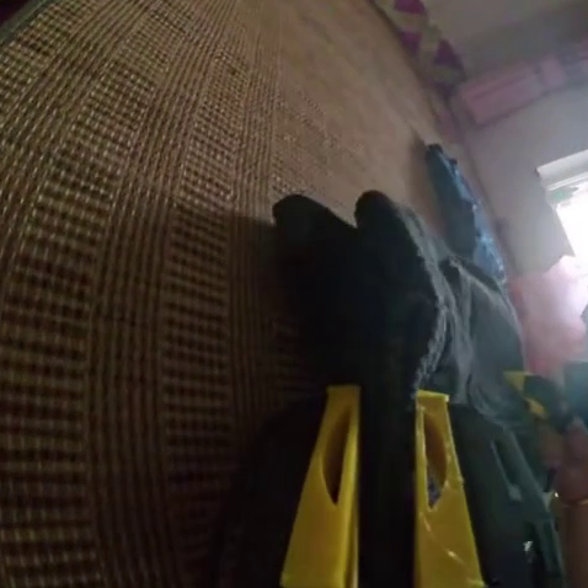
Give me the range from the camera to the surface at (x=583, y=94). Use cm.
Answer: 158.6 cm
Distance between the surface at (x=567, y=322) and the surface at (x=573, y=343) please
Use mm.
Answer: 112 mm
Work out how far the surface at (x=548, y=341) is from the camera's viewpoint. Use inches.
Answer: 46.4 in
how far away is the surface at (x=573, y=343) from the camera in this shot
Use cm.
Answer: 115.2 cm
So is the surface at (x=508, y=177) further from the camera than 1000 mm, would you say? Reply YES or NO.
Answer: YES
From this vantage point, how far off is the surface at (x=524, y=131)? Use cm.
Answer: 184.5 cm
